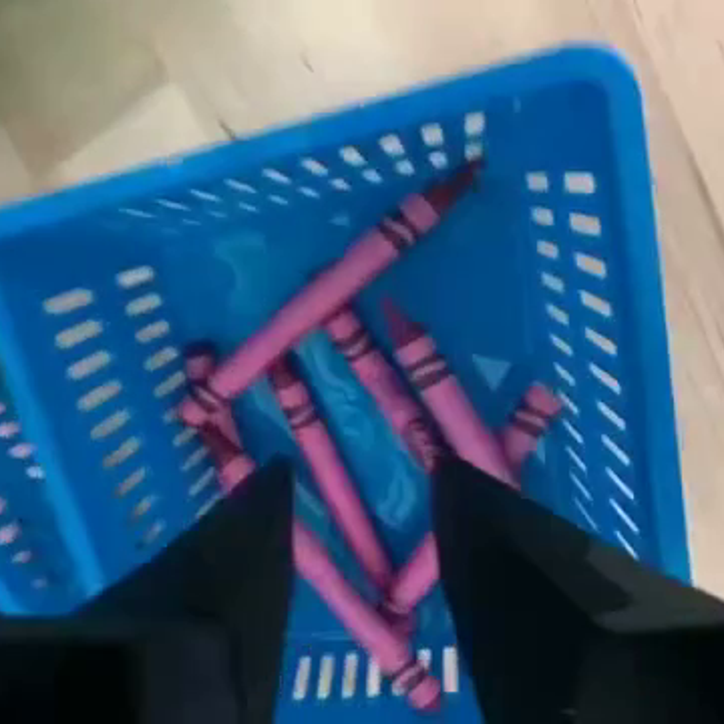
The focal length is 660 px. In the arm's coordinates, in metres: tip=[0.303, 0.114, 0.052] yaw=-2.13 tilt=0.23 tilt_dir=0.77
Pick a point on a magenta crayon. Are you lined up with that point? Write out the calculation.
Magenta crayon: at (385, 242)
Going straight down, the gripper lands at: (398, 379)
Offset right in the image ≈ -0.004 m
Offset up in the image ≈ 0.033 m
Image right, in the arm's axes = (cos(yaw), sin(yaw)) = (cos(-2.13), sin(-2.13)) = (-0.531, -0.848)
Image up, in the arm's axes = (-sin(yaw), cos(yaw)) = (0.848, -0.531)
Move = offset right · image right + offset up · image up = -0.004 · (-0.531, -0.848) + 0.033 · (0.848, -0.531) = (0.030, -0.014) m
Goal = tip + move = (0.303, 0.114) + (0.030, -0.014) = (0.333, 0.100) m
Distance to move = √(0.030² + (-0.014)²) = 0.033 m
Lined up (within 0.02 m)? 0.033 ≥ 0.02, so no
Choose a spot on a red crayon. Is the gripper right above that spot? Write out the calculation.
Red crayon: at (344, 328)
Going straight down, the gripper lands at: (398, 379)
Offset right in the image ≈ -0.013 m
Offset up in the image ≈ 0.013 m
Image right, in the arm's axes = (cos(yaw), sin(yaw)) = (cos(-2.13), sin(-2.13)) = (-0.531, -0.848)
Image up, in the arm's axes = (-sin(yaw), cos(yaw)) = (0.848, -0.531)
Move = offset right · image right + offset up · image up = -0.013 · (-0.531, -0.848) + 0.013 · (0.848, -0.531) = (0.018, 0.004) m
Goal = tip + move = (0.303, 0.114) + (0.018, 0.004) = (0.321, 0.118) m
Distance to move = √(0.018² + 0.004²) = 0.018 m
Lined up (within 0.02 m)? 0.018 < 0.02, so yes
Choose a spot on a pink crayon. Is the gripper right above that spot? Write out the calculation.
Pink crayon: at (541, 405)
Going straight down, the gripper lands at: (398, 379)
Offset right in the image ≈ 0.034 m
Offset up in the image ≈ -0.005 m
Image right, in the arm's axes = (cos(yaw), sin(yaw)) = (cos(-2.13), sin(-2.13)) = (-0.531, -0.848)
Image up, in the arm's axes = (-sin(yaw), cos(yaw)) = (0.848, -0.531)
Move = offset right · image right + offset up · image up = 0.034 · (-0.531, -0.848) + (-0.005) · (0.848, -0.531) = (-0.022, -0.026) m
Goal = tip + move = (0.303, 0.114) + (-0.022, -0.026) = (0.281, 0.088) m
Distance to move = √((-0.022)² + (-0.026)²) = 0.034 m
Lined up (within 0.02 m)? 0.034 ≥ 0.02, so no
